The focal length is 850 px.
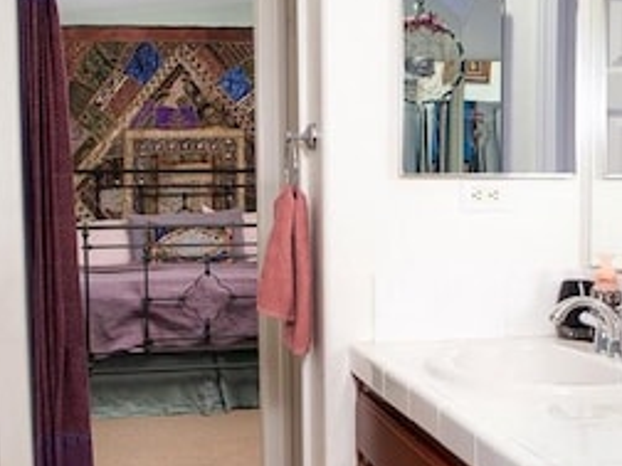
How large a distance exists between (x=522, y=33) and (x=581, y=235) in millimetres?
498

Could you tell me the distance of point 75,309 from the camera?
9.51 feet

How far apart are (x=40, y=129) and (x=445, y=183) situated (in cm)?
150

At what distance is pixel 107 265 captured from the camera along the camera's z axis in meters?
6.17

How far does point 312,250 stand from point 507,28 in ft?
2.26

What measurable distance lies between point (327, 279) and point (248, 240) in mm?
4765

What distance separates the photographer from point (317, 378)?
79.6 inches

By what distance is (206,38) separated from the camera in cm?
690

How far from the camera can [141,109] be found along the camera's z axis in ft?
22.5

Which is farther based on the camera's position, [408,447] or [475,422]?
[408,447]

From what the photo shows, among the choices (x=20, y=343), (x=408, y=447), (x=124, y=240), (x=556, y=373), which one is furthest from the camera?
(x=124, y=240)

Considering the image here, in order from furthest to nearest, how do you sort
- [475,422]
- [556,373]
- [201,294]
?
[201,294] → [556,373] → [475,422]

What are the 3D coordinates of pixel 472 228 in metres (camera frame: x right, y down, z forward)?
(0.38, -0.01, 1.98)

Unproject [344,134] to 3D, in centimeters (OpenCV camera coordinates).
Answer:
(8, -22, 192)

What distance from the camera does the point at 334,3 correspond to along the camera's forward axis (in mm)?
1908

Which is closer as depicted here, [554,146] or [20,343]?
[554,146]

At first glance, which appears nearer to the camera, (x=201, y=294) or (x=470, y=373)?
(x=470, y=373)

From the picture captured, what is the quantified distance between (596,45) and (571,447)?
123cm

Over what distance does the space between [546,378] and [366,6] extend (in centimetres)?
91

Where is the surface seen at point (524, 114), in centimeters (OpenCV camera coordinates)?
(50, -28, 201)

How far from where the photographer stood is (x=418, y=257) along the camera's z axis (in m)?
1.96

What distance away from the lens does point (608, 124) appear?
200cm

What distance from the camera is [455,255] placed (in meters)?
1.97
